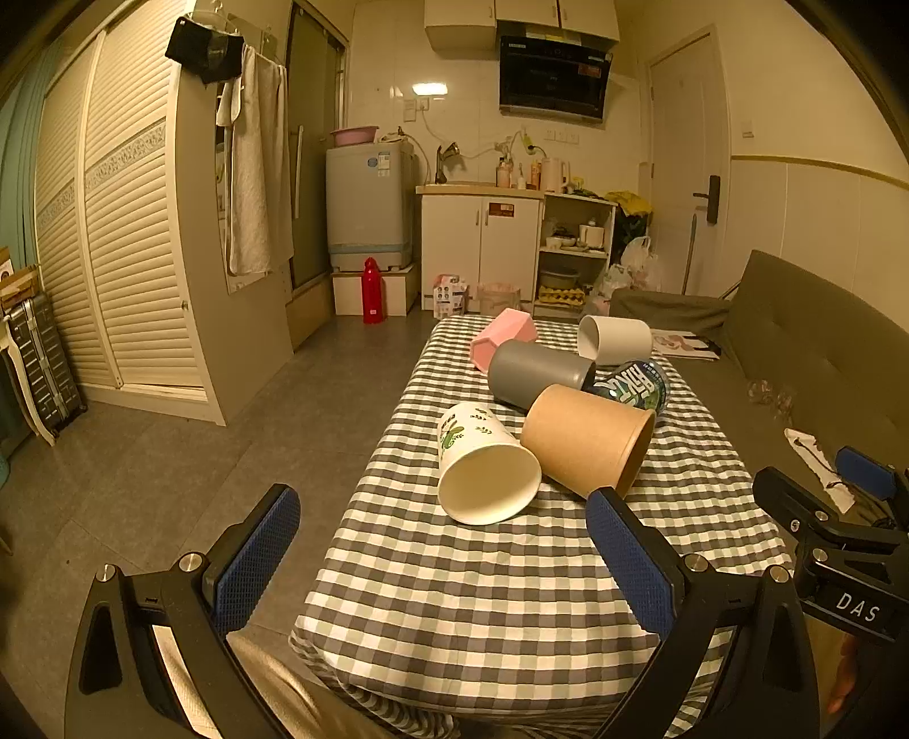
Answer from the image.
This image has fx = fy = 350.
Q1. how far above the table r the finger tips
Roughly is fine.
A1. The tips are 11 cm up.

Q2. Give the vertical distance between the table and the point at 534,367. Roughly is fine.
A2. It's 5 cm up.

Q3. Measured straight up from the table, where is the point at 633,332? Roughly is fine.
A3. It's 6 cm up.

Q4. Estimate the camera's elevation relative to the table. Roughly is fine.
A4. It's 20 cm up.

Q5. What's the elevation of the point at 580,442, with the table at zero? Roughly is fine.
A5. It's 6 cm up.

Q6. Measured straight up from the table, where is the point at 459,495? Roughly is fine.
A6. It's 3 cm up.

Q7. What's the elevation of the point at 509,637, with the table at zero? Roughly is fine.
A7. Its height is 0 cm.

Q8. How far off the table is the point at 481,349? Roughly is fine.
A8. It's 3 cm up.

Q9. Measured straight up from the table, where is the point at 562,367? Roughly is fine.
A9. Its height is 6 cm.

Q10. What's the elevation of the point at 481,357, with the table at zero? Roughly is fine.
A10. Its height is 2 cm.

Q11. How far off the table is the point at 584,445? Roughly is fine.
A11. It's 6 cm up.

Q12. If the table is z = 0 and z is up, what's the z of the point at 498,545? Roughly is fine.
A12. Its height is 0 cm.

